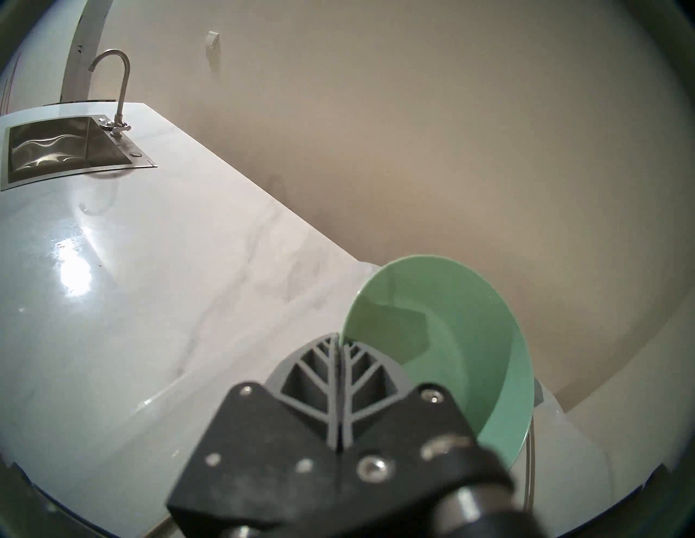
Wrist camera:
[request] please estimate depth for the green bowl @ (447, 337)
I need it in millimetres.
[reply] 176 mm
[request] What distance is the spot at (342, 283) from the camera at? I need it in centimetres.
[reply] 66.6 cm
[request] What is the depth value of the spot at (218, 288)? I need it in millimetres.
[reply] 481 mm
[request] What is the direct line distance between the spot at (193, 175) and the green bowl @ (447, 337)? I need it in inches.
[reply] 33.9 in
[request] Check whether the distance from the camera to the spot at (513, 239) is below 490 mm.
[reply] no
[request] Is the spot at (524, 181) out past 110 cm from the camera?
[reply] no
